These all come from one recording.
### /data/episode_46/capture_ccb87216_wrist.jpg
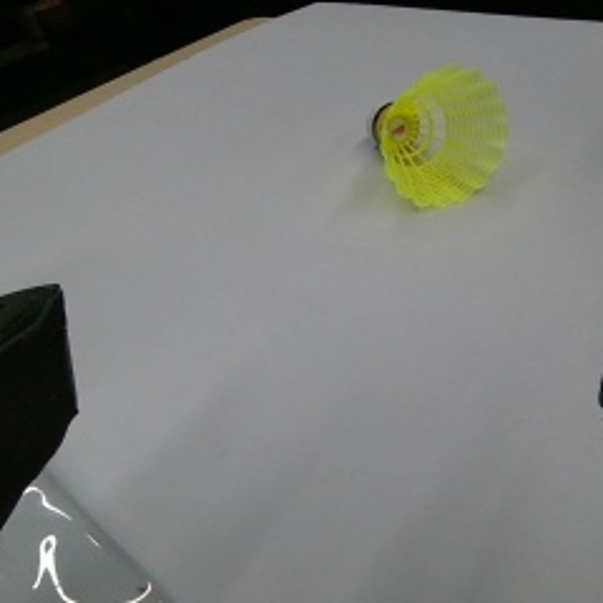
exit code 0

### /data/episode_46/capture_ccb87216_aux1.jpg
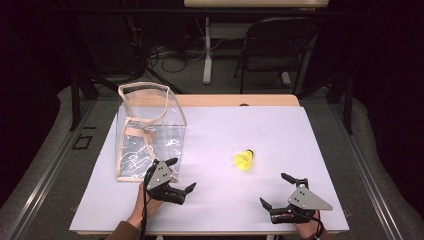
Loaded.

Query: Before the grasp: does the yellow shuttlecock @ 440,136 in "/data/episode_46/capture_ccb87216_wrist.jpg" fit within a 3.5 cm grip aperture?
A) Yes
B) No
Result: B
